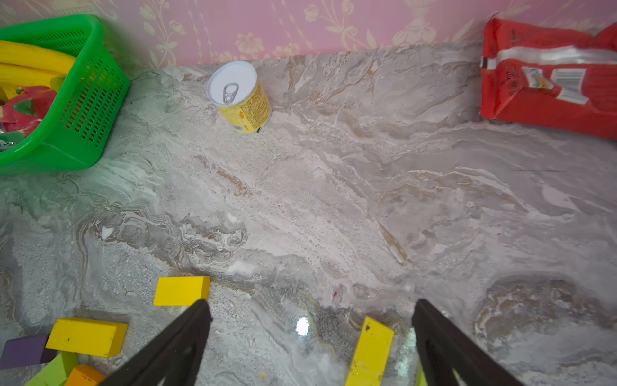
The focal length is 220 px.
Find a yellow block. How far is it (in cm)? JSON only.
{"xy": [371, 354], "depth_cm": 20.7}
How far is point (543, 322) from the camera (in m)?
0.208
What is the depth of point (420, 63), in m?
0.340
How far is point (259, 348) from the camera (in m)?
0.237
